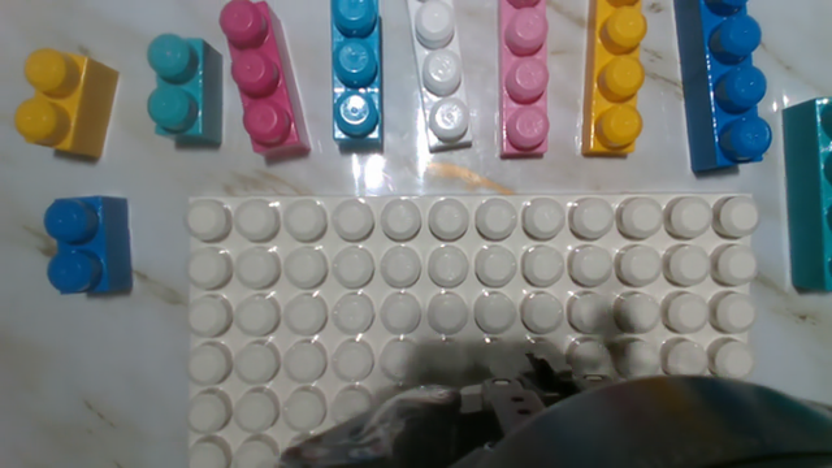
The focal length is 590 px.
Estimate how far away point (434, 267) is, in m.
0.392
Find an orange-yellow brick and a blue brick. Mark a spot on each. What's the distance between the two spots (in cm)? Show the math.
Orange-yellow brick: at (61, 118), depth ~ 37.7 cm
Blue brick: at (729, 134), depth ~ 37.9 cm
Difference across the image ~ 42.7 cm
Depth difference = 37.9 - 37.7 = 0.2 cm
Straight-line distance = sqrt(difference across the image**2 + depth difference**2) = sqrt(42.7**2 + 0.2**2) = 42.7 cm
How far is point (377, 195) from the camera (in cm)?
42.7
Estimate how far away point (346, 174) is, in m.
0.426
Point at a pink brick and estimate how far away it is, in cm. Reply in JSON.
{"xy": [250, 24], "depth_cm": 36.8}
